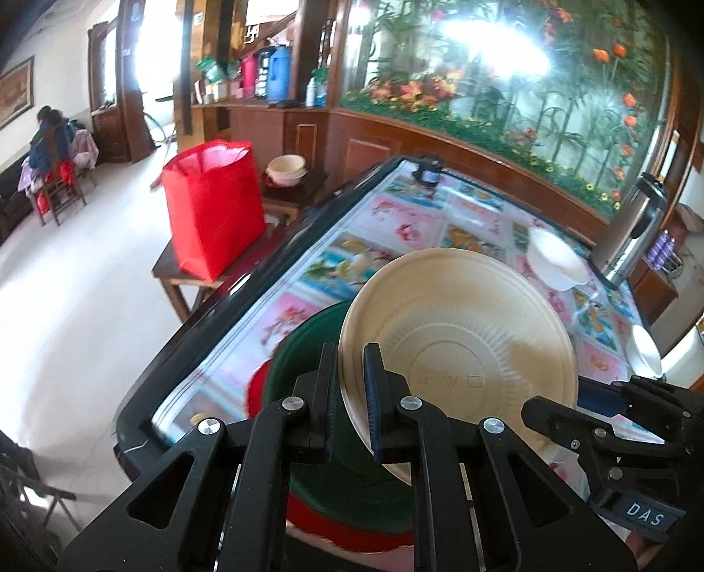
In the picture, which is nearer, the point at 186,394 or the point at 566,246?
the point at 186,394

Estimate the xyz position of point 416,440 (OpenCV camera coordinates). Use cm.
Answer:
(1.9, 4.4, 6.7)

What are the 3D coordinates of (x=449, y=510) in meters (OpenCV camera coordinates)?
(0.021, 0.047, 0.040)

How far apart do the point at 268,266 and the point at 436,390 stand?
24.8 cm

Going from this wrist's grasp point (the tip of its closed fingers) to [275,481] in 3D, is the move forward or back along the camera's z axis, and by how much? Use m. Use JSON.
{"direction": "back", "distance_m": 0.081}

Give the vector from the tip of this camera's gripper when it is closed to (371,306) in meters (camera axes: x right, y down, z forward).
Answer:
(0.012, -0.025, 0.010)

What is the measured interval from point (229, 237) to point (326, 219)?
1.039 feet

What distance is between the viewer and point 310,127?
1288mm

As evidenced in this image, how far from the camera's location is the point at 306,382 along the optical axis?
0.313ft

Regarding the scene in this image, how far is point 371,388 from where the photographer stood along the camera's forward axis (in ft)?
0.296

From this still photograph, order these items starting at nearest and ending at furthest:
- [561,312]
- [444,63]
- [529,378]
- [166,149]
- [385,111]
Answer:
[529,378], [561,312], [444,63], [385,111], [166,149]

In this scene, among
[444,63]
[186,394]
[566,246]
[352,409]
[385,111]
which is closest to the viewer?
[352,409]

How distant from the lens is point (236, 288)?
29.5 centimetres

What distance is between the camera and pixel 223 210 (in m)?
0.547

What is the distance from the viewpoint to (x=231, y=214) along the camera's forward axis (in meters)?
0.576

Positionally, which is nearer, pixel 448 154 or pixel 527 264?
pixel 527 264

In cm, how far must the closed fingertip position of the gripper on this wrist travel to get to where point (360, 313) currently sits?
2.3

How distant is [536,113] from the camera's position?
34.59 inches

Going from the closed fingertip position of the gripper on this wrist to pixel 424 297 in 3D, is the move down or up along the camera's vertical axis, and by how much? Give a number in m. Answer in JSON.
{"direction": "up", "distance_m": 0.029}

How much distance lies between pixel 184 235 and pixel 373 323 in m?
0.595

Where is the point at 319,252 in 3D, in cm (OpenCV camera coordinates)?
(-4.0, -4.7, 36.6)

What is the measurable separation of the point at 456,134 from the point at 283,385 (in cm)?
138.2

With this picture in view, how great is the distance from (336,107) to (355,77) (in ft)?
0.672

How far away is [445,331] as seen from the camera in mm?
174

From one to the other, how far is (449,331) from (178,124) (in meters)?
2.375

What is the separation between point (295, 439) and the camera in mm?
70

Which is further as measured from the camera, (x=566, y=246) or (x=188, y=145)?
(x=188, y=145)
